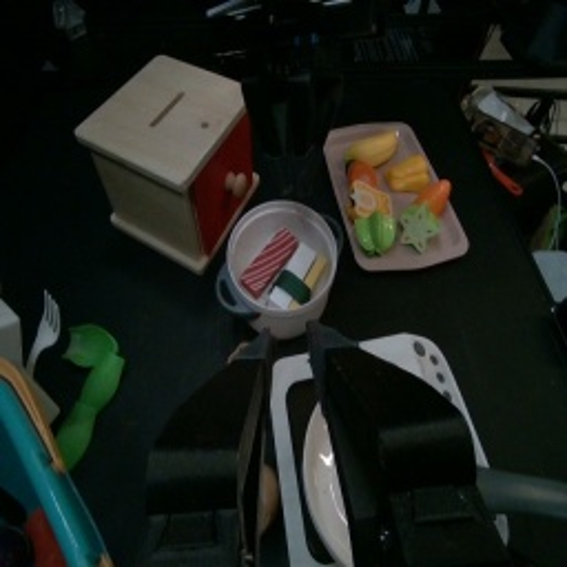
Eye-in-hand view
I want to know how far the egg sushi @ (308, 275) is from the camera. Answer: 385 mm
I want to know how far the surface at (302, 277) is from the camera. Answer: 383 mm
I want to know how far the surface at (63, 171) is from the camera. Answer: 520 mm
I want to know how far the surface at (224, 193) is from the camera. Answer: 428 mm
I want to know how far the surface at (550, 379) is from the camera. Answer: 373 mm
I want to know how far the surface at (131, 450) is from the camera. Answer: 340 mm
